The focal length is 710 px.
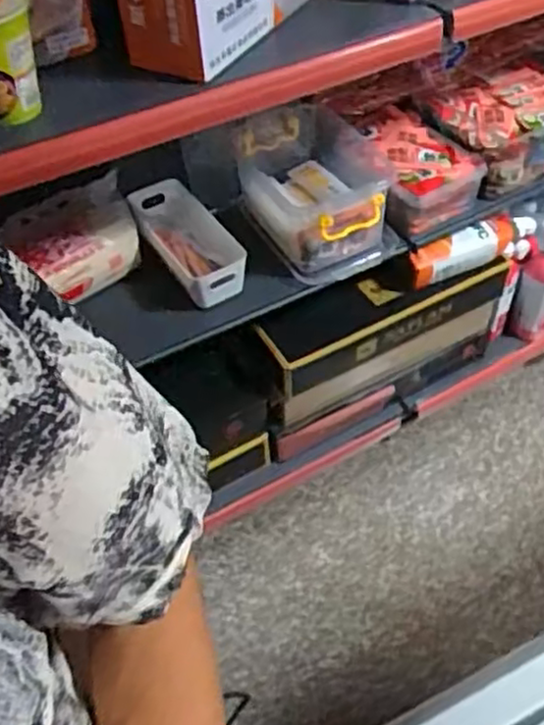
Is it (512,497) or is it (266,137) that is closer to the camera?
(266,137)

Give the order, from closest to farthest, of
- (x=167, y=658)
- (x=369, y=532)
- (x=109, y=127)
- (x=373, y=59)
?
(x=167, y=658), (x=109, y=127), (x=373, y=59), (x=369, y=532)

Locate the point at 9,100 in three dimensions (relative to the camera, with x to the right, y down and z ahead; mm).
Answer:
(-267, -267, 706)

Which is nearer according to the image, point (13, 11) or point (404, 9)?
point (13, 11)

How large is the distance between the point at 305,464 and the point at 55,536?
115.8cm

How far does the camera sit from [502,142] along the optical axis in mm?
1193

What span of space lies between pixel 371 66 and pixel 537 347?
2.957 feet

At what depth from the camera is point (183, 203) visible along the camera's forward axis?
1184mm

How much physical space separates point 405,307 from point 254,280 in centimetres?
29.1

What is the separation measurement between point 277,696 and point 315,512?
35.5 centimetres

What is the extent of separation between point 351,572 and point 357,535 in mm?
77

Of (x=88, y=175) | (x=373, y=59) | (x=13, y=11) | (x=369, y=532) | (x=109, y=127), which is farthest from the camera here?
(x=369, y=532)

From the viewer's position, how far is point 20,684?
0.26 m

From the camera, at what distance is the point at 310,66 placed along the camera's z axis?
0.80 m

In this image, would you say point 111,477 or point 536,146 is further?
point 536,146

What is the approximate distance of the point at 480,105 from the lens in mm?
1249

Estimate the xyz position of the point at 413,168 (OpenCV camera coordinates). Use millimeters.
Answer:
(234, -320, 1155)

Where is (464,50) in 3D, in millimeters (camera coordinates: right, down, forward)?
(331, -535, 1191)

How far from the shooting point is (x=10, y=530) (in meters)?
0.24

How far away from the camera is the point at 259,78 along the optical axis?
2.583 ft

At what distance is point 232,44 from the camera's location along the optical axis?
785 mm

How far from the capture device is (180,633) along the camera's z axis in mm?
377

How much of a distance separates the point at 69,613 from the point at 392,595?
1177 mm
